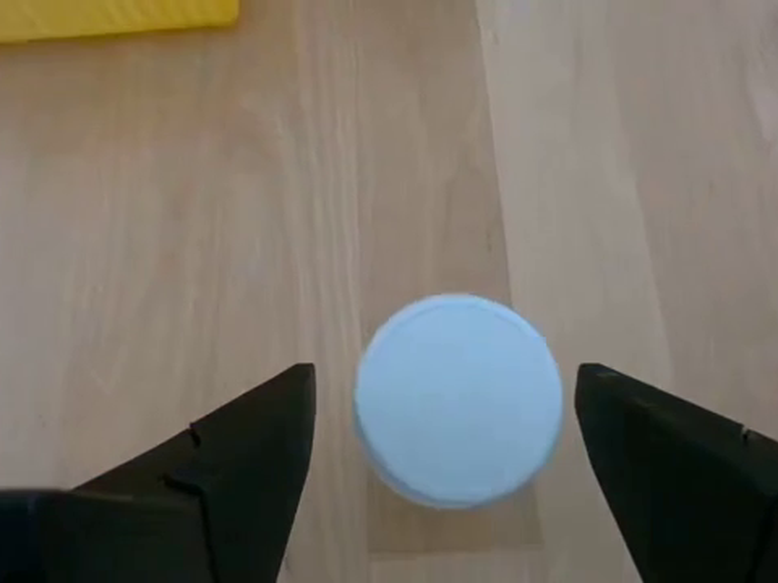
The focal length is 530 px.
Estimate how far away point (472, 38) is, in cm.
20.0
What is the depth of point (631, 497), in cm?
8.5
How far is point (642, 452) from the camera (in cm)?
8.1
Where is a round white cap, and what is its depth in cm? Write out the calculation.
Pixel: (461, 387)
Endpoints: (459, 295), (459, 507)
Size in the image = 507 - 295 = 212 px
True size ≈ 3.6 cm
Distance = focal length · true size / size in the image = 530 · 3.6 / 212 = 9.0 cm
